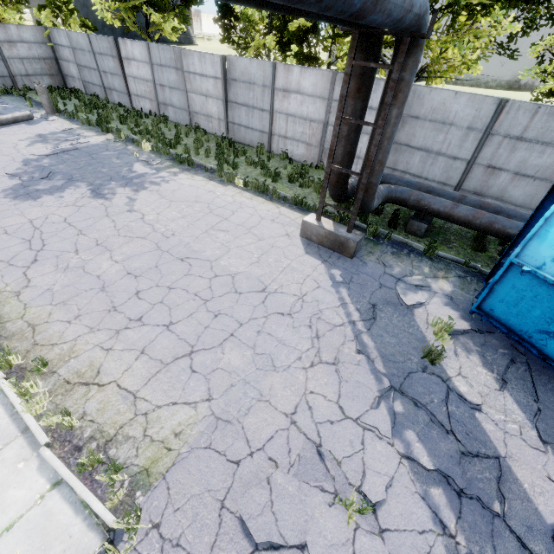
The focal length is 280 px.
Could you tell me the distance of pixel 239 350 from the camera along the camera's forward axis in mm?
5297

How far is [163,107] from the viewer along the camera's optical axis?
1714 centimetres

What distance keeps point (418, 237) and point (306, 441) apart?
749 centimetres

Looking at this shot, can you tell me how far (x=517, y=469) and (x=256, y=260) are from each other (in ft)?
20.5

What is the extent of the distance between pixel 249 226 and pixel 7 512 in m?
7.37

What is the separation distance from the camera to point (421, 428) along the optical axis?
444cm

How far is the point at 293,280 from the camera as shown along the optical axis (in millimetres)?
6938

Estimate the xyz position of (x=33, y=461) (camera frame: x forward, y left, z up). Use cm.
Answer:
(372, 328, -249)

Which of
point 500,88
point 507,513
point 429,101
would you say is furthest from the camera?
point 500,88

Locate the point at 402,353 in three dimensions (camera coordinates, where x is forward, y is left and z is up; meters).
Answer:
(5.53, -2.51, -1.53)

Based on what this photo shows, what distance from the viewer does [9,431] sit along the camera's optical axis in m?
3.97

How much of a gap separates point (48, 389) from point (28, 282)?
303 cm

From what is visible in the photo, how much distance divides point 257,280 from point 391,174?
6.44 metres

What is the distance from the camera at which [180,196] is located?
32.3ft

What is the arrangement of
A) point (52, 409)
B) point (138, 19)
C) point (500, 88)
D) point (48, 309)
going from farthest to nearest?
point (138, 19) > point (500, 88) > point (48, 309) > point (52, 409)

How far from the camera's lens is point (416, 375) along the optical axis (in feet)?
17.1

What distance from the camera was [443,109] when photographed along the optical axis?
9.32m

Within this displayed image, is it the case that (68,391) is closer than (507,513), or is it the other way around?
(507,513)

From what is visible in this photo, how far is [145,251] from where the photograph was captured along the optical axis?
734 cm

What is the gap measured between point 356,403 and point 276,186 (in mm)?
8837

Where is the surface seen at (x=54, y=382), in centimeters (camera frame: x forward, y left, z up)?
(455, 366, -173)

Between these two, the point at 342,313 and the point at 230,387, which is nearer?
the point at 230,387

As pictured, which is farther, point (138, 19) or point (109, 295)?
point (138, 19)
